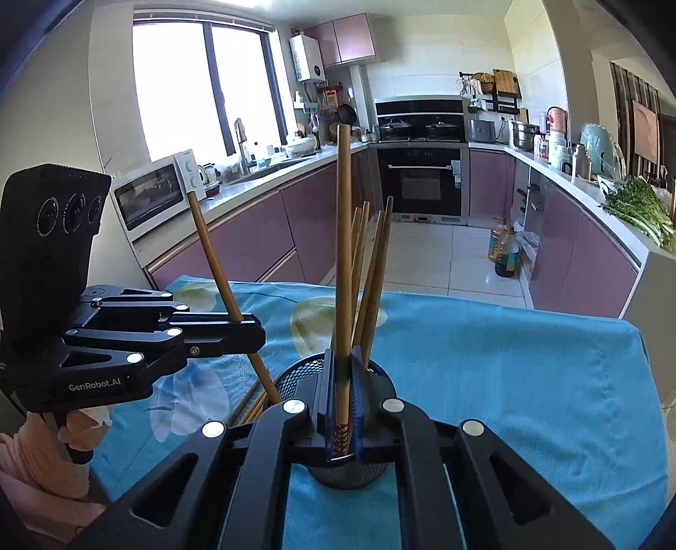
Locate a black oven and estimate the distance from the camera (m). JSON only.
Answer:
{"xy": [418, 181], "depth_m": 2.108}

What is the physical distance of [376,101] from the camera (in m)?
2.121

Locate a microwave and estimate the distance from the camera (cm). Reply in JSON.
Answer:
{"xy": [152, 198], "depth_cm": 73.1}

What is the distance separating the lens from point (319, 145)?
7.098ft

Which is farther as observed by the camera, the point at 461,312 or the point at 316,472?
the point at 461,312

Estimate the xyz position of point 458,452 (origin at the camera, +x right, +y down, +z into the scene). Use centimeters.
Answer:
(3.6, 4.8, 6.1)

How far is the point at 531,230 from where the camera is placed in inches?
49.95

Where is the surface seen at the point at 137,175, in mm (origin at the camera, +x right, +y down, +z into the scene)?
(-715, -414, 635)

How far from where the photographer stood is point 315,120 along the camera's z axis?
2073 millimetres

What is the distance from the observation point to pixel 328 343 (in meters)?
0.327

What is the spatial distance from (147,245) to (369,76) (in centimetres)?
271.4

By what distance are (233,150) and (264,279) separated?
1150mm

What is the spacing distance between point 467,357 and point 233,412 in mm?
273

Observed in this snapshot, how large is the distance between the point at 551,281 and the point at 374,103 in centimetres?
235.2

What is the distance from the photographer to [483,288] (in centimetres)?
146.4

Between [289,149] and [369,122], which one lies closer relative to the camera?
[289,149]

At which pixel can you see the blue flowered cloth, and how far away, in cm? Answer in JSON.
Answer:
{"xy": [527, 360], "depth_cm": 23.6}

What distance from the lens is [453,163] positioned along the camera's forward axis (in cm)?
185.9

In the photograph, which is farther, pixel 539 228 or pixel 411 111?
pixel 411 111

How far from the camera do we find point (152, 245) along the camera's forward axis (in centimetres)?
60.8
